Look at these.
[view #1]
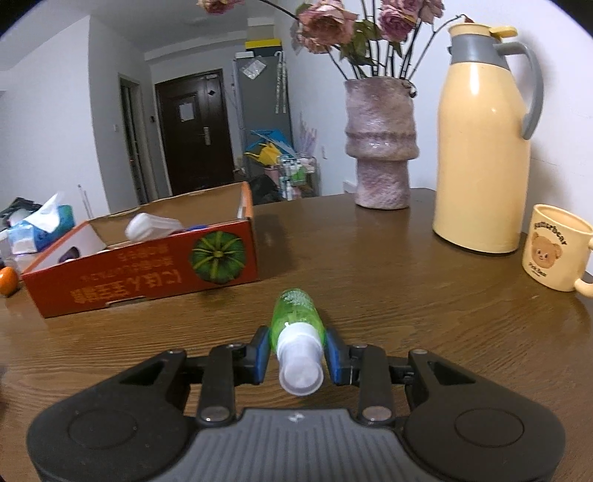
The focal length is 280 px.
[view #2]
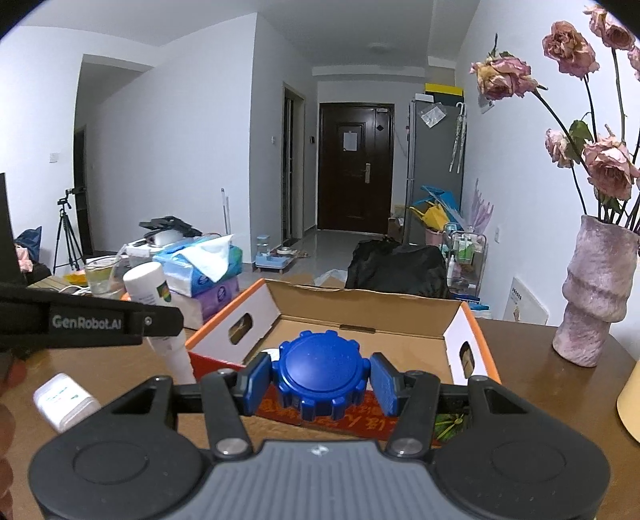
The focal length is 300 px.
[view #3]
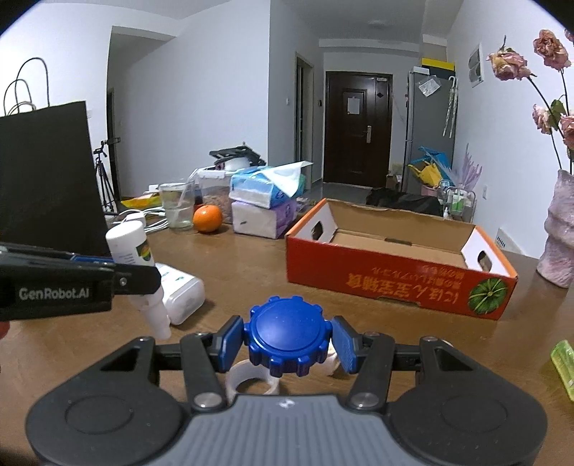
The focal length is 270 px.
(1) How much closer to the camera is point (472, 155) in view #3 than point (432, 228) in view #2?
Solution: 0.718 meters
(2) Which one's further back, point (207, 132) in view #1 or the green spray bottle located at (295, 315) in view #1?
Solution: point (207, 132) in view #1
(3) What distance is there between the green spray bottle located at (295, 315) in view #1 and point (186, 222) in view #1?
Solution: 0.399 meters
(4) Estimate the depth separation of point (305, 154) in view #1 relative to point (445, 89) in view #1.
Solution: 1.980 meters
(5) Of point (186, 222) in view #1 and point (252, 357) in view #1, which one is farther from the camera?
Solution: point (186, 222) in view #1
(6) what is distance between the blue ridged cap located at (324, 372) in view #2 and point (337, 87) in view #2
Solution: 4.923 meters
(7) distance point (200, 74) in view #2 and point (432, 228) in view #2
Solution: 2.734 meters
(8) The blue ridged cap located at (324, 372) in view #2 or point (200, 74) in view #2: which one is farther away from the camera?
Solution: point (200, 74) in view #2
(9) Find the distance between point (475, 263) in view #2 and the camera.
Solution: 1.797 meters
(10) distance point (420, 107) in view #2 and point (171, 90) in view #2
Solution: 2.565 meters
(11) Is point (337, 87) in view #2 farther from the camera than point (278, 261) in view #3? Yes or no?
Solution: yes
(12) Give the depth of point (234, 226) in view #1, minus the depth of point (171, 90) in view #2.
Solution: -2.086 meters
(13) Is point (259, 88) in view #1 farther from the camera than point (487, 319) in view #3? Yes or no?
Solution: yes
